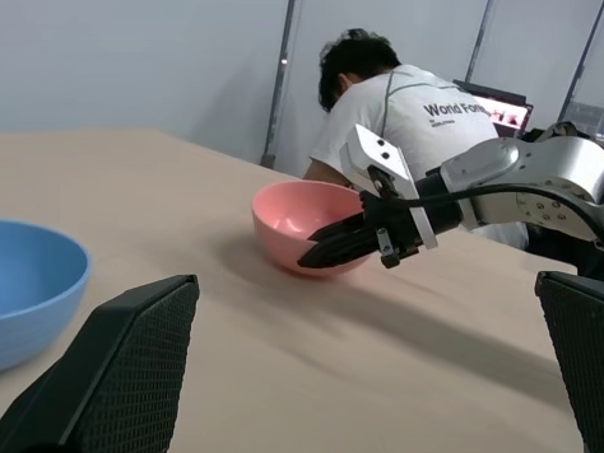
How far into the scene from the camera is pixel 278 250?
17.88 inches

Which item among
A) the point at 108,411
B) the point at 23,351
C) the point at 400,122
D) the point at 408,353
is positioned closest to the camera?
the point at 108,411

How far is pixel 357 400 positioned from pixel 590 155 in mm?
232

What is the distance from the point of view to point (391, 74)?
3.482ft

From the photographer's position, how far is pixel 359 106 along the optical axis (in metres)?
1.033

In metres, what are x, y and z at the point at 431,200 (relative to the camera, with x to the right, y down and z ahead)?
(0.096, -0.019, 0.370)

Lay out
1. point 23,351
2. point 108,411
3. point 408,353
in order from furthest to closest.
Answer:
point 408,353 > point 23,351 > point 108,411

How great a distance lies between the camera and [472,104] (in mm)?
1073

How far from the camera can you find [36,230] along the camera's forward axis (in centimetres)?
35.2

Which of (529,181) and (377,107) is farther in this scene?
(377,107)

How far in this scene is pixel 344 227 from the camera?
1.386ft

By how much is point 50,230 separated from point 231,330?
143mm

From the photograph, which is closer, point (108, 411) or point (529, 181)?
point (108, 411)

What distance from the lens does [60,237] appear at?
1.123 feet

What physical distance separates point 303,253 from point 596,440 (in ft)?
1.205

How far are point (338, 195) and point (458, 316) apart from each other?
175 mm

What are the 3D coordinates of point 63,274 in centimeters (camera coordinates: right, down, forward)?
(-15.8, 3.2, 33.6)

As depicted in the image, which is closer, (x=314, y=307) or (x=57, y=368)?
(x=57, y=368)

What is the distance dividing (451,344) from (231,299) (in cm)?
18.6

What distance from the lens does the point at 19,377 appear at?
0.283 metres

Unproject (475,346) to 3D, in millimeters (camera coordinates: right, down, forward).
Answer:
(146, 101, 412)

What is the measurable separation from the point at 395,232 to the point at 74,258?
0.227 m

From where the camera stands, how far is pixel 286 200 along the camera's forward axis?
534mm
